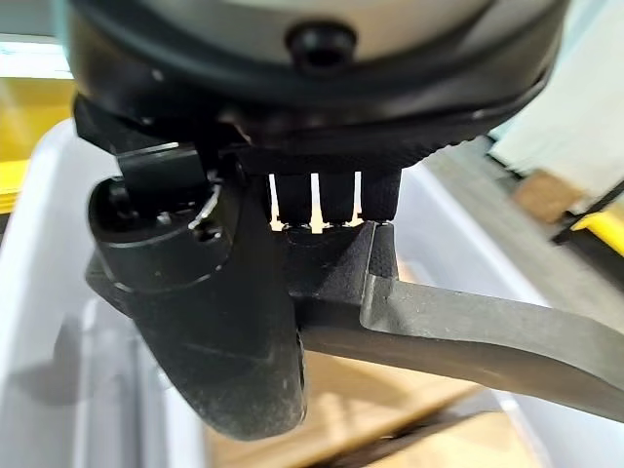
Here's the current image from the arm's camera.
So how far away from us is the point at (x=234, y=318) in this picture, in m?
Answer:
0.068 m.
Where along the depth axis is the point at (x=338, y=260), counting from the camera, in m?
Answer:
0.095 m.
How do the point at (x=502, y=342) and the point at (x=391, y=31) compare, which is closer to the camera?
Answer:
The point at (x=391, y=31).
For this image, is the point at (x=169, y=342) less than 0.033 m away from the camera?
Answer:
No.
Order the point at (x=216, y=179) and the point at (x=256, y=422) by distance to the camera: which is closest?
Answer:
The point at (x=216, y=179).
Measure the straight-line distance from the point at (x=169, y=342) to the point at (x=216, y=179). Measure in m.
Answer:
0.040 m.
Find the distance between the point at (x=391, y=31) and the point at (x=234, y=318). Measure in m.
Answer:
0.063 m.
